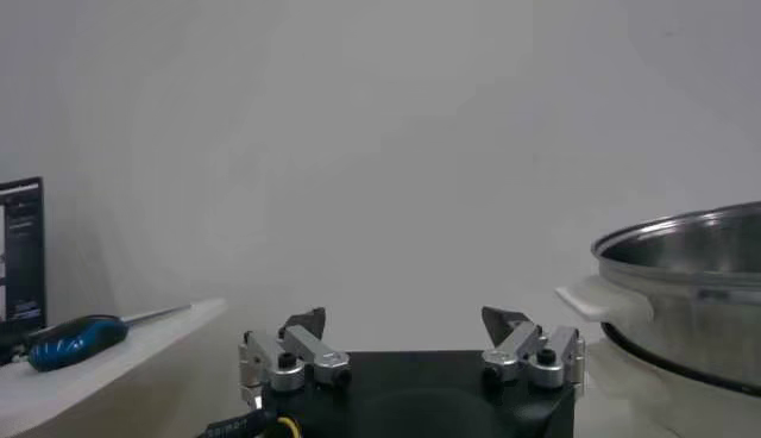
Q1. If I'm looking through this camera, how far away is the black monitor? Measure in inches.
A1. Around 23.3 in.

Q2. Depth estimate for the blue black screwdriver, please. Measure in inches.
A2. Around 15.0 in.

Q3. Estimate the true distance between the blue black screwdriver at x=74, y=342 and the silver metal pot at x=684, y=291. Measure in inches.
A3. Around 20.5 in.

